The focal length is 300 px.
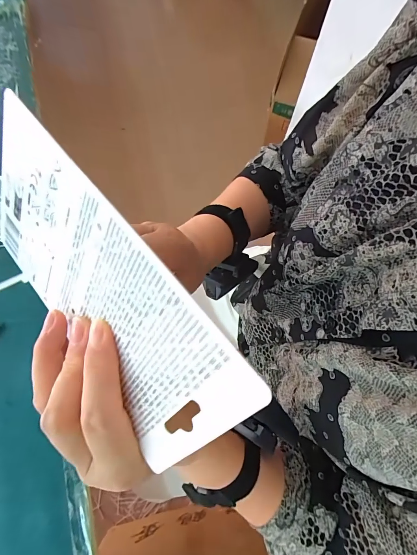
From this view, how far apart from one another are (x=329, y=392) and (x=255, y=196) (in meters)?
0.218

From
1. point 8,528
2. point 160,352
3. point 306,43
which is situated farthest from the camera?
point 306,43

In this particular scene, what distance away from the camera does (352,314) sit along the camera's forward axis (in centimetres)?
23.1

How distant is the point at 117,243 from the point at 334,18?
0.810 meters

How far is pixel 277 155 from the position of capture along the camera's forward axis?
1.149 ft

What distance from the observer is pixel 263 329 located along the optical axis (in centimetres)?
35.6

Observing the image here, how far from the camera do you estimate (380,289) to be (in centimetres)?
20.5

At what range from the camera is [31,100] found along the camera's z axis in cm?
50.6

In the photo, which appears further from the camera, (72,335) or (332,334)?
(332,334)

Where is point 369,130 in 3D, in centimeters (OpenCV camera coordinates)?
(11.0, -10.1, 21.8)

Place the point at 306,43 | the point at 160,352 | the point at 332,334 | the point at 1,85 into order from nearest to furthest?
the point at 160,352, the point at 332,334, the point at 1,85, the point at 306,43

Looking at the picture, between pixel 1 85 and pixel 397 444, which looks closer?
pixel 397 444

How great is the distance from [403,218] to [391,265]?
30 millimetres

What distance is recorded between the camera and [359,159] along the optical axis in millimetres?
228

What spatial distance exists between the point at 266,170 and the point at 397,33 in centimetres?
17.2

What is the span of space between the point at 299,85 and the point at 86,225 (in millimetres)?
1100

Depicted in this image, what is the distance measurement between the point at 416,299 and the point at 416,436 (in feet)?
0.266

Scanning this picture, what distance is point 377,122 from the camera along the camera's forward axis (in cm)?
21.2

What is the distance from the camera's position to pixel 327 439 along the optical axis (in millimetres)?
248

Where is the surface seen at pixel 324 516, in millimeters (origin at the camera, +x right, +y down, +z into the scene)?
(95, 199, 246)

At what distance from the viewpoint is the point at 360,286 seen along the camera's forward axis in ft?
0.750

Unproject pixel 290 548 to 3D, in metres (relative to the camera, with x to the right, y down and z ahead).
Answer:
(0.069, 0.233, 0.250)

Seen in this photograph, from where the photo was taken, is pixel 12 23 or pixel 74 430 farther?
pixel 12 23
